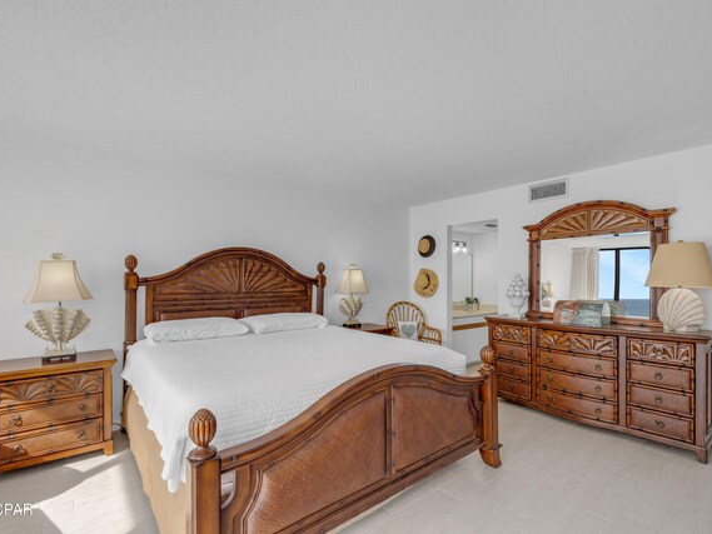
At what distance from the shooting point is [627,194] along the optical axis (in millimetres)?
3539

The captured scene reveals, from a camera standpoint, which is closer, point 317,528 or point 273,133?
point 317,528

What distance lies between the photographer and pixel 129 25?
1.55 metres

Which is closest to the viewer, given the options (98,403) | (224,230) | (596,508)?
(596,508)

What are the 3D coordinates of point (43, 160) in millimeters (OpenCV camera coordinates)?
(-2529, -858, 2901)

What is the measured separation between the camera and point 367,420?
1985mm

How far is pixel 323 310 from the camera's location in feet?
14.8

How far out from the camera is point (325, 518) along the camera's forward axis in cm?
179

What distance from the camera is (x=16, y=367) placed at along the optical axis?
8.08 ft

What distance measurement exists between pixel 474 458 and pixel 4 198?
13.4 ft

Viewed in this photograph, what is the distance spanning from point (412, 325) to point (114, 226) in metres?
3.56

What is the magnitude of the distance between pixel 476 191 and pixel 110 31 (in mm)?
4040

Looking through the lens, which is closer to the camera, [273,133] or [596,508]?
[596,508]

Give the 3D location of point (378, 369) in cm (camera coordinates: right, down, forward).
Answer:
(12, 57, 206)

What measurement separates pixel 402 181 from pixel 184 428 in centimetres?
336

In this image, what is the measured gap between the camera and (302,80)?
203 centimetres

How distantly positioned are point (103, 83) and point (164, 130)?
68cm

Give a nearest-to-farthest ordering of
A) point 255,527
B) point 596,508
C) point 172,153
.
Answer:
point 255,527
point 596,508
point 172,153

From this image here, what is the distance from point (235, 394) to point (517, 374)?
3.09m

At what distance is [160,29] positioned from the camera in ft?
5.19

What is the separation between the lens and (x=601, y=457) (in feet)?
9.38

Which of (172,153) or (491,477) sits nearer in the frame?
(491,477)

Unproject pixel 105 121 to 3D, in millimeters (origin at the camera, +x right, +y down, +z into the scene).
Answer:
(-1761, -1019, 2541)
